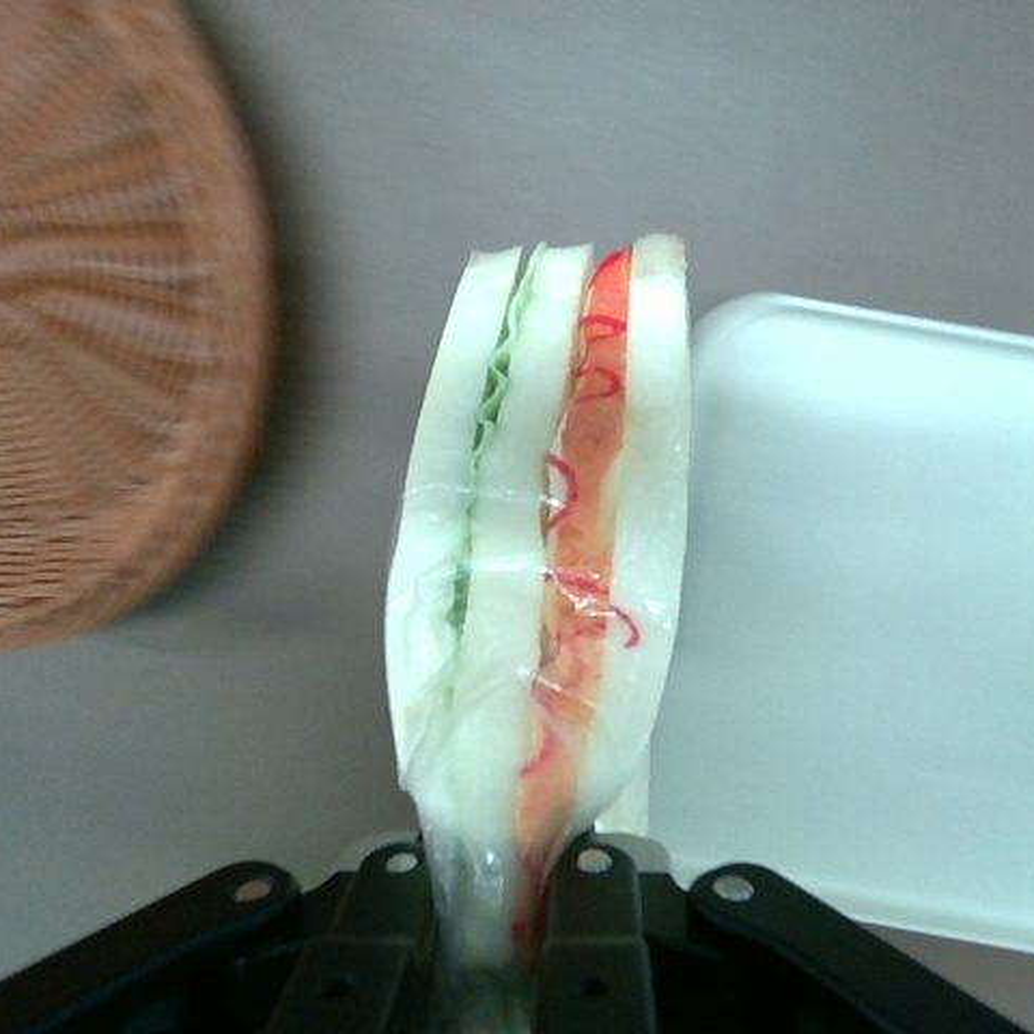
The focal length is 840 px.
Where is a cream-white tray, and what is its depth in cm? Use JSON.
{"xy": [968, 625], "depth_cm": 34.1}
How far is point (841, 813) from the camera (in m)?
0.376
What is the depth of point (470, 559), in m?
0.139
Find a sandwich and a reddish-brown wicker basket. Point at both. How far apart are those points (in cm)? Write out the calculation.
Sandwich: pixel (537, 625), depth ~ 13.3 cm
Reddish-brown wicker basket: pixel (42, 324), depth ~ 31.9 cm
Gap in the image plane ~ 22.2 cm
Depth gap = 31.9 - 13.3 = 18.6 cm
Distance = sqrt(gap in the image plane**2 + depth gap**2) = sqrt(22.2**2 + 18.6**2) = 29.0 cm
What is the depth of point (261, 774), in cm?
39.8
